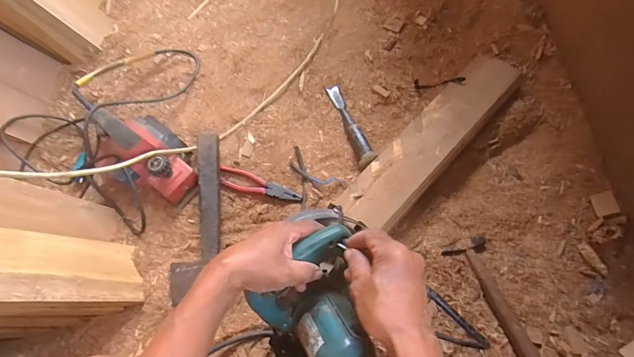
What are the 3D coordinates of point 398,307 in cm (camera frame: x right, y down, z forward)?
(7.8, 12.4, 33.9)

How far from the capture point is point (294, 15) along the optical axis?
1005 mm

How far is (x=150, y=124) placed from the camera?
0.79 m

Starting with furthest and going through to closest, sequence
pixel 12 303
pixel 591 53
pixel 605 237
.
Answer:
pixel 591 53, pixel 605 237, pixel 12 303

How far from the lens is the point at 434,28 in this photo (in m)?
0.91

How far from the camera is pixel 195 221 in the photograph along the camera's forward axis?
2.519 ft

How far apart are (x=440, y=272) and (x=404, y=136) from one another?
0.28 metres

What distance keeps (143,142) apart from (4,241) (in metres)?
0.28

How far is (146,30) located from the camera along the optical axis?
1017mm

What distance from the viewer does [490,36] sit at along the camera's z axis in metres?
0.86

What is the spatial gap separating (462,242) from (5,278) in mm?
746

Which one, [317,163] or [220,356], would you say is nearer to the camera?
[220,356]

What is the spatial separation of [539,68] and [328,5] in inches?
22.48

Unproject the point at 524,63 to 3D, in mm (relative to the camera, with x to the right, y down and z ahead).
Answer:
(476, -264, 802)

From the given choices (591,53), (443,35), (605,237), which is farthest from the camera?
(443,35)

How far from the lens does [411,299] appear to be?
34.9 cm

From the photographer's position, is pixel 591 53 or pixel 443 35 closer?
pixel 591 53

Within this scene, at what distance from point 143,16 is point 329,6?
1.730ft

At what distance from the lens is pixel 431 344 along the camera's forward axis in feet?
1.09

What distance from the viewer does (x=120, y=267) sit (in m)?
0.67

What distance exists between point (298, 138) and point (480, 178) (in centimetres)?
40.7

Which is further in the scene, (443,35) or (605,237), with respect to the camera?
(443,35)

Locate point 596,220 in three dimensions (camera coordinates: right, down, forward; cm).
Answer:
(51.7, 7.7, 63.6)
